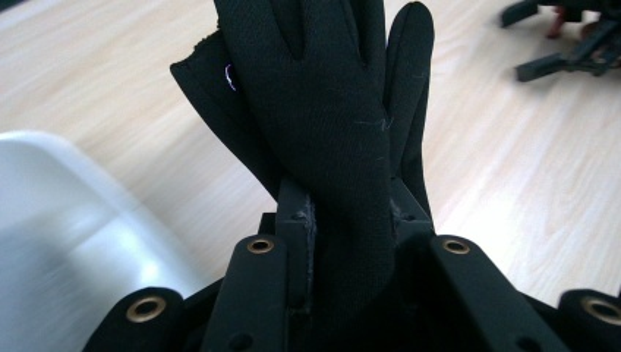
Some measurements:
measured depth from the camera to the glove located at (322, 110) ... 9 cm.
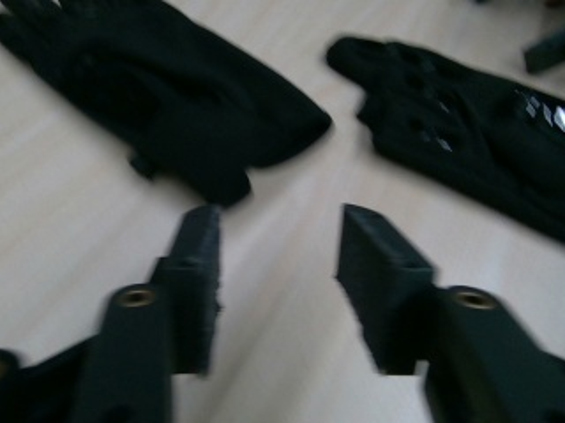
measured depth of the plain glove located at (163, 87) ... 18 cm.
